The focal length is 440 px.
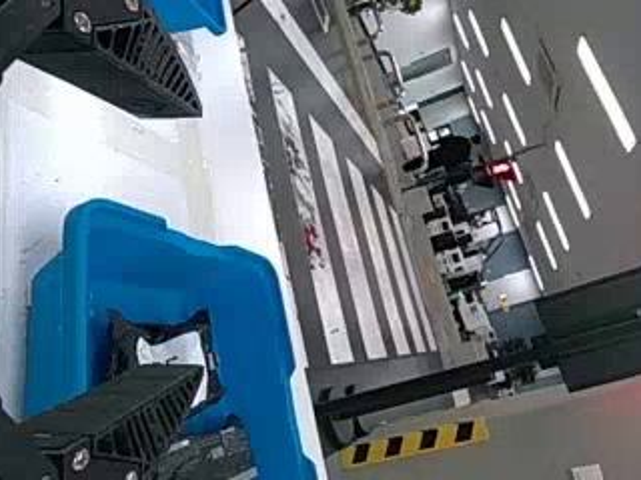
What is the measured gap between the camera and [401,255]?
596.6 cm

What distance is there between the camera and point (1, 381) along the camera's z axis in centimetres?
27.1

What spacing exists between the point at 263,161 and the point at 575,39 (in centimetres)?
376.9

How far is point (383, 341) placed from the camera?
376.7 cm

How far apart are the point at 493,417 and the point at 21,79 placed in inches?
90.23

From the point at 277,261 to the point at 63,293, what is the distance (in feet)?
1.343

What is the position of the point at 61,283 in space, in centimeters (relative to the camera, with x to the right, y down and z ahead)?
(-14.6, 2.5, 26.1)

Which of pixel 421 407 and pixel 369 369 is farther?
pixel 421 407

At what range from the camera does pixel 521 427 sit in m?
2.010

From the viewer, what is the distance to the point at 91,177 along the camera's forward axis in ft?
1.281

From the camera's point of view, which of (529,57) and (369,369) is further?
(529,57)

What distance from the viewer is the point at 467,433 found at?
210.5 cm

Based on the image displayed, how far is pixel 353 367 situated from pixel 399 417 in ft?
2.967

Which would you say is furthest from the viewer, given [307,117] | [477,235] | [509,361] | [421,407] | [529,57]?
[477,235]

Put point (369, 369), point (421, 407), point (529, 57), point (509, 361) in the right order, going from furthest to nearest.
point (529, 57), point (421, 407), point (369, 369), point (509, 361)

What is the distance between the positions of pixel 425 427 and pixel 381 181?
15.263ft

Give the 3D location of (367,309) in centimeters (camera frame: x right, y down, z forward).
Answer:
(40.3, 58.3, 364.8)

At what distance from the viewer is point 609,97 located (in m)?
3.867

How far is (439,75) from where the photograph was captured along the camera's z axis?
8.199 m

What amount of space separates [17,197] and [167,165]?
7.24 inches

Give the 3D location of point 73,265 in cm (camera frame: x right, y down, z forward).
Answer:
(-14.1, 1.4, 26.3)

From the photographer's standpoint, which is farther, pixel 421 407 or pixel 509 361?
pixel 421 407

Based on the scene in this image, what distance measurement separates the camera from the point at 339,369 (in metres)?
2.725
